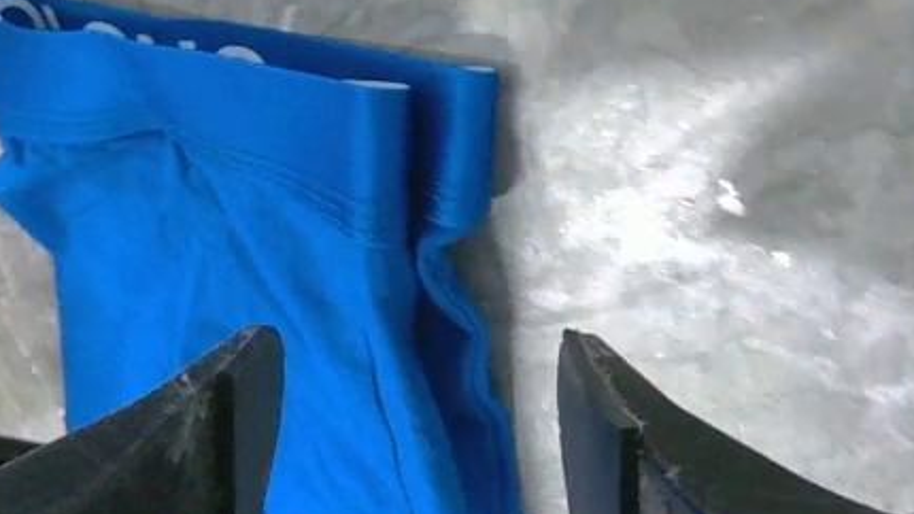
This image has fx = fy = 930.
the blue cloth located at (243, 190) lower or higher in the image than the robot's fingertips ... higher
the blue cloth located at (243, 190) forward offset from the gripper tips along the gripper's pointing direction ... 2.4 inches
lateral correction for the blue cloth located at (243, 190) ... left
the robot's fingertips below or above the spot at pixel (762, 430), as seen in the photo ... above
